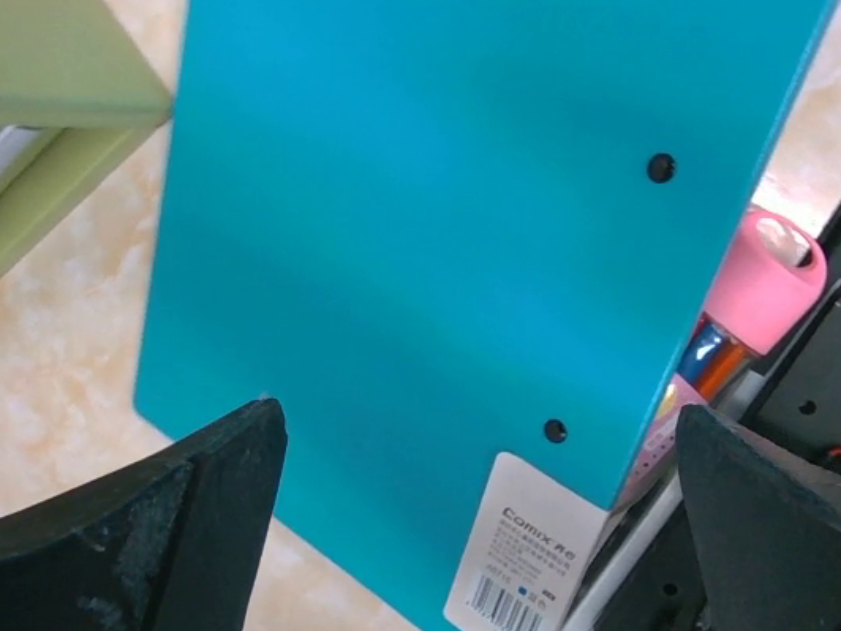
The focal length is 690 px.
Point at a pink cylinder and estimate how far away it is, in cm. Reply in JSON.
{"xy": [780, 264], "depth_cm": 22.5}
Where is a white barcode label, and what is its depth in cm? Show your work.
Position in the image: (525, 563)
Opposite edges: (467, 546), (575, 595)
Apparent size = √((575 − 467)² + (595 − 546)²) = 119 px
Real size ≈ 4.2 cm
Distance from the camera = focal length × real size / apparent size = 690 × 4.2 / 119 = 24.4 cm
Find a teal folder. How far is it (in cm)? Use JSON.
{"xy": [426, 193], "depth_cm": 22.8}
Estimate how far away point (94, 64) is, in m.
0.26
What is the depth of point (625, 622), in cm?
31.3
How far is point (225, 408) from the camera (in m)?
0.31
